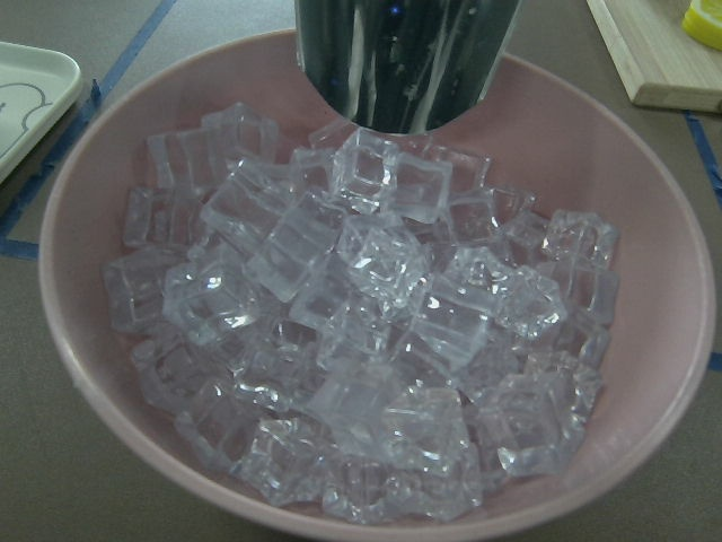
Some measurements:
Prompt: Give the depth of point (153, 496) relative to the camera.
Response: Looks like 19.7 centimetres.

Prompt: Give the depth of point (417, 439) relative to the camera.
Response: Looks like 15.5 centimetres.

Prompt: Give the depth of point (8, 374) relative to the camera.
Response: Looks like 22.0 centimetres.

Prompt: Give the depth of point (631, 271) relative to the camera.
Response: Looks like 19.3 centimetres.

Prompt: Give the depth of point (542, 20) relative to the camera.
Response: Looks like 43.8 centimetres.

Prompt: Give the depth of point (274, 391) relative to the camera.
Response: Looks like 16.9 centimetres.

